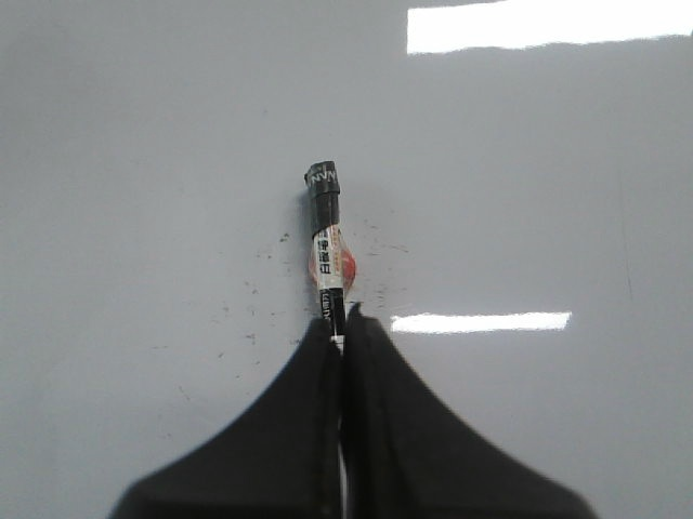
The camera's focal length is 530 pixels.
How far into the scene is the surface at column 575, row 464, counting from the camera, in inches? 12.5
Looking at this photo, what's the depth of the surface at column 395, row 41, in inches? 15.0
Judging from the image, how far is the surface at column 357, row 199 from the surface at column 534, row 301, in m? 0.131
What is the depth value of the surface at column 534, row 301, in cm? 33.9
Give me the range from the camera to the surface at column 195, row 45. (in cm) 38.2
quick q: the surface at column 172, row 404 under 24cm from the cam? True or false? False
